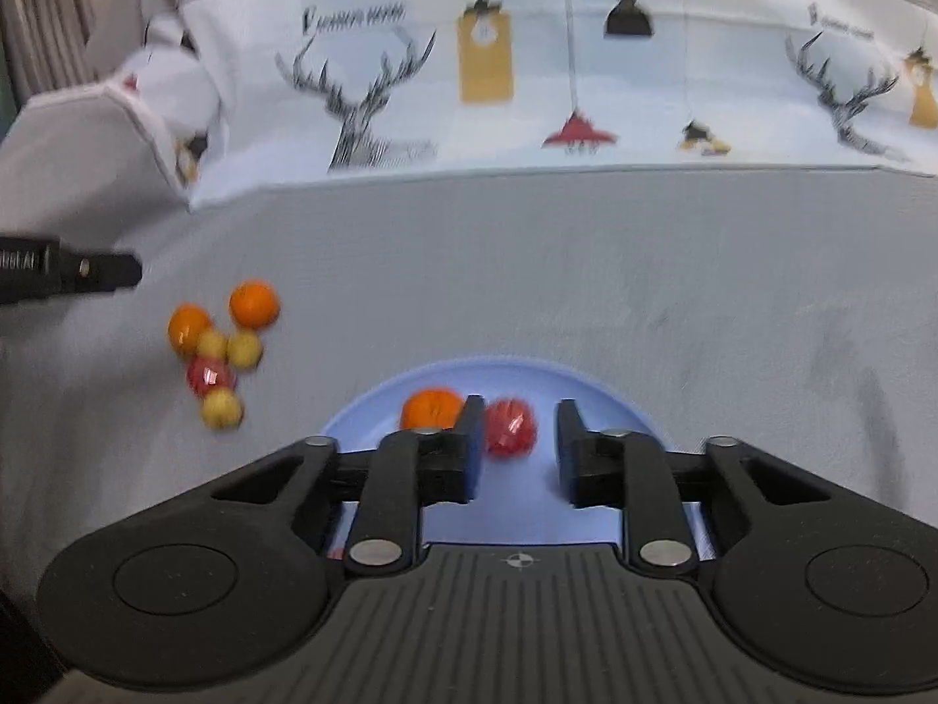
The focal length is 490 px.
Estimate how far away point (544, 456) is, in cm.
25.2
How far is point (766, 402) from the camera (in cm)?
26.9
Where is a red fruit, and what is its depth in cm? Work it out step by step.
Position in the image: (511, 427)
Endpoints: (511, 398), (511, 458)
Size in pixels = 458 − 398 = 60 px
Real size ≈ 3.2 cm
Distance = focal length × real size / size in pixels = 490 × 3.2 / 60 = 26.1 cm
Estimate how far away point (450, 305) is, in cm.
34.5
